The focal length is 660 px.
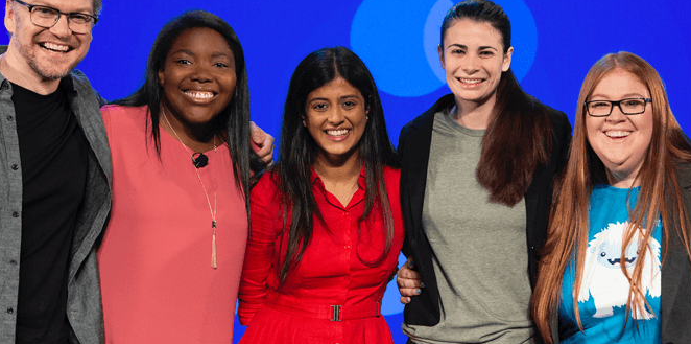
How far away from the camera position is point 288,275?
2.12 meters

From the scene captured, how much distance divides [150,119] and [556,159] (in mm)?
1321

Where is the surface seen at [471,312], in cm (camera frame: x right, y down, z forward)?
(40, 44, 207)

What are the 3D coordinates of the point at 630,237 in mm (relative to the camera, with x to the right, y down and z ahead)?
(768, 177, 1735)

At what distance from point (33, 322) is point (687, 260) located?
1788 mm

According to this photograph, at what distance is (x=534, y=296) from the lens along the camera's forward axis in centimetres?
195

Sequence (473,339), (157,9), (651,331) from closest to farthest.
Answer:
(651,331)
(473,339)
(157,9)

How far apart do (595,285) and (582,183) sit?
0.30 meters

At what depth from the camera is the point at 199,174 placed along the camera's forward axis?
6.81 feet

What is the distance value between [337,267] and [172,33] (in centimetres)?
89

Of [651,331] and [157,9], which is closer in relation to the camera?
[651,331]

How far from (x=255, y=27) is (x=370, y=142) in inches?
84.3

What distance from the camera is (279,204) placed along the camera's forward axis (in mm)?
2175

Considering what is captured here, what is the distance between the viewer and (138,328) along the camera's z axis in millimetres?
1945

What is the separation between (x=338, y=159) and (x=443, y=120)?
40cm

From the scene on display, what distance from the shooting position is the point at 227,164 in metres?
2.16

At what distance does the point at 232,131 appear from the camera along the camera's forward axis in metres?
2.22

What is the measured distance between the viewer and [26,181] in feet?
6.19

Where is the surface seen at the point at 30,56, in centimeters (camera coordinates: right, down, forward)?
(-87, -32, 192)

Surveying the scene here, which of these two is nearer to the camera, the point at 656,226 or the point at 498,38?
the point at 656,226

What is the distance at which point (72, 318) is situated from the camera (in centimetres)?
195

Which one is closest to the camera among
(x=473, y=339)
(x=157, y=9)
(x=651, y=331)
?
(x=651, y=331)

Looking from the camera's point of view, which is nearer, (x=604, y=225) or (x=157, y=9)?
(x=604, y=225)
